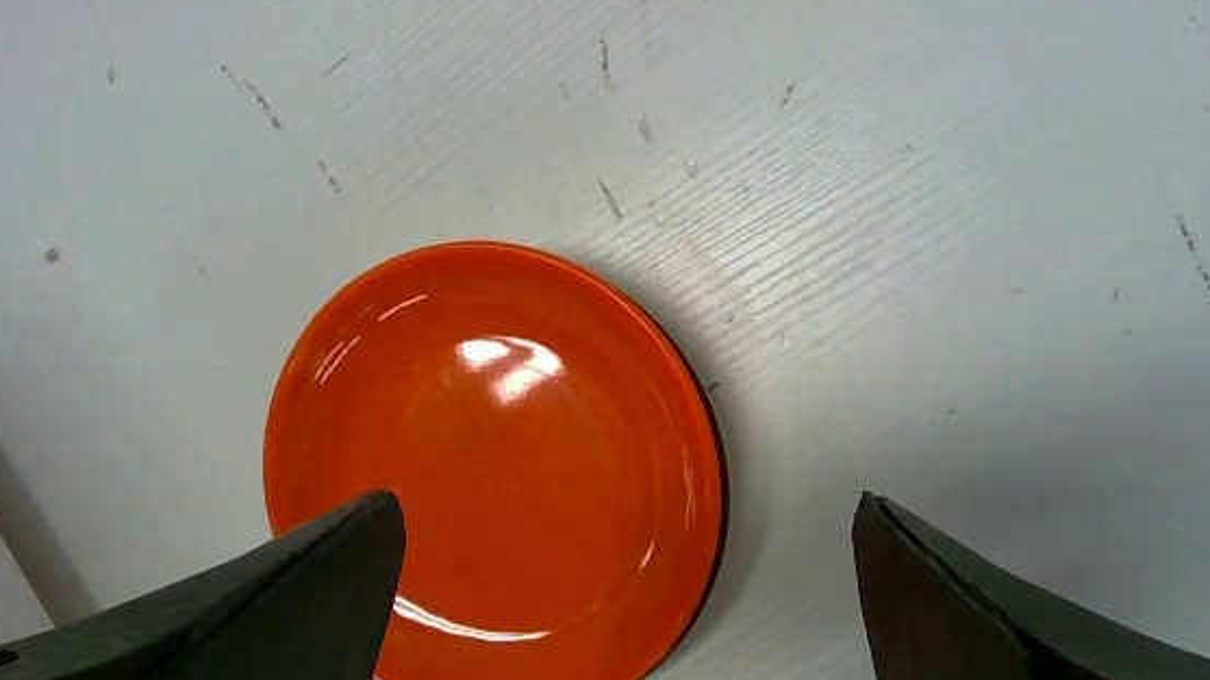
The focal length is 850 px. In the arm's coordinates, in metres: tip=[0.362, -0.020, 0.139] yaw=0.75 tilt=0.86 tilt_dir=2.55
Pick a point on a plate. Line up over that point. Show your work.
Plate: at (500, 479)
Spot straight below the gripper: (746, 451)
Gap right in the picture ≈ -0.078 m
Gap up in the picture ≈ -0.011 m
Picture right, in the arm's axes = (cos(yaw), sin(yaw)) = (cos(0.75), sin(0.75)) = (0.732, 0.682)
Picture up, in the arm's axes = (-sin(yaw), cos(yaw)) = (-0.682, 0.732)
Move = gap right × picture right + gap up × picture up = -0.078 × (0.732, 0.682) + (-0.011) × (-0.682, 0.732) = (-0.050, -0.061) m
Goal = tip + move = (0.362, -0.020) + (-0.050, -0.061) = (0.312, -0.081) m
Length of the move = √((-0.050)² + (-0.061)²) = 0.079 m
Already lined up (within 0.02 m)? 0.079 ≥ 0.02, so no
